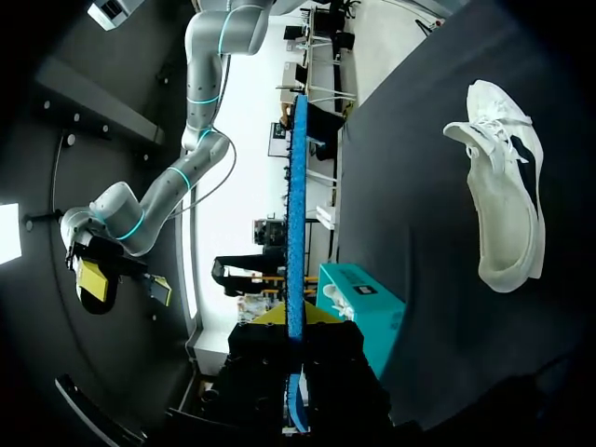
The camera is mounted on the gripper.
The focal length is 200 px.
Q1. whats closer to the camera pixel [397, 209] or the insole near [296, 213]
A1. the insole near [296, 213]

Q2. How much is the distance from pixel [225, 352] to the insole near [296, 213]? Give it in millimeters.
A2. around 3710 mm

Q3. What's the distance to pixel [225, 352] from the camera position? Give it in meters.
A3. around 2.794 m

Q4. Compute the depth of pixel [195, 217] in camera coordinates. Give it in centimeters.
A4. around 313.0 cm

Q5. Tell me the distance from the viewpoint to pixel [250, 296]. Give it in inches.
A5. around 132.2 in

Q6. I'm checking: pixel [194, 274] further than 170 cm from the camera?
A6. yep

